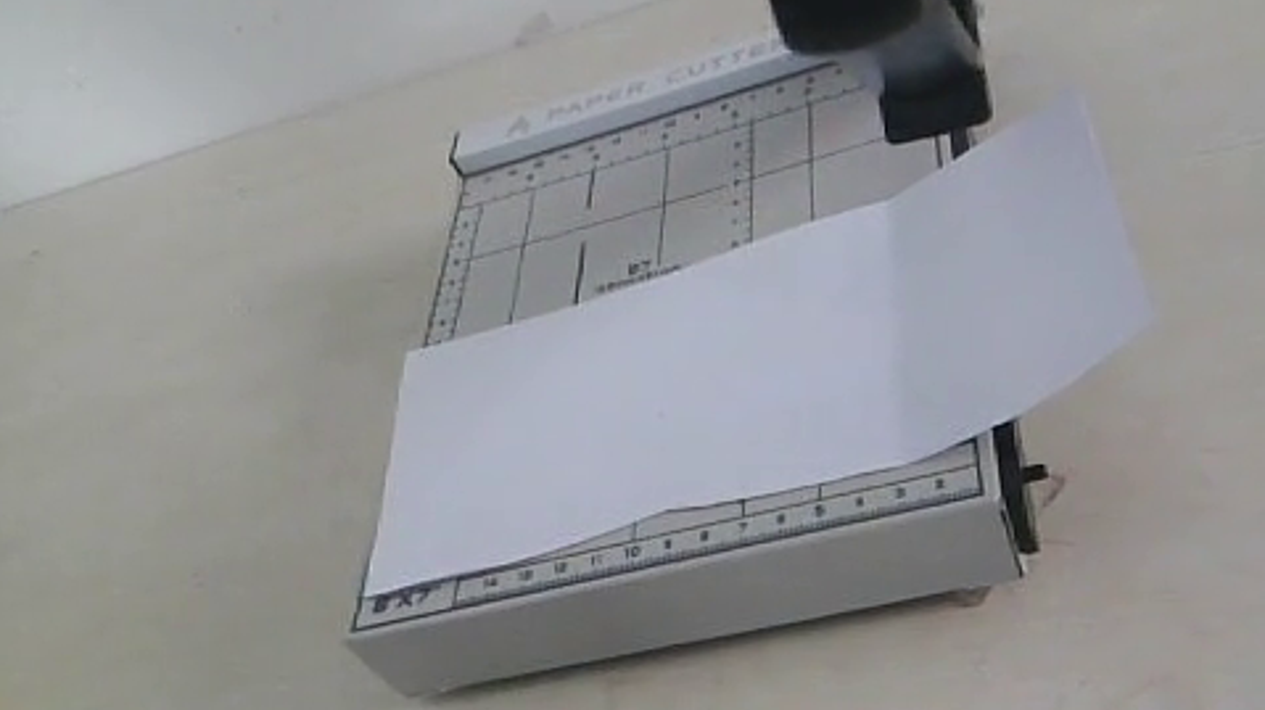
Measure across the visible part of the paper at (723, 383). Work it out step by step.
True size ≈ 21.4 cm
Edges: (381, 517), (1125, 228)
Size in the image = √((1125 − 381)² + (517 − 228)²) = 798 px
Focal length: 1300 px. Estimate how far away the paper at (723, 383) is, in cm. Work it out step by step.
Depth = focal length × true size ÷ size in the image = 1300 × 21.4 ÷ 798 = 34.9 cm
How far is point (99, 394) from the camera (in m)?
0.538
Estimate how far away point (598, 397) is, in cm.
37.2
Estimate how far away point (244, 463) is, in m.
0.475
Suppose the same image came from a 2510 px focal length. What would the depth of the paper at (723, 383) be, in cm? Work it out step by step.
Depth = focal length × true size ÷ size in the image = 2510 × 21.4 ÷ 798 = 67.3 cm
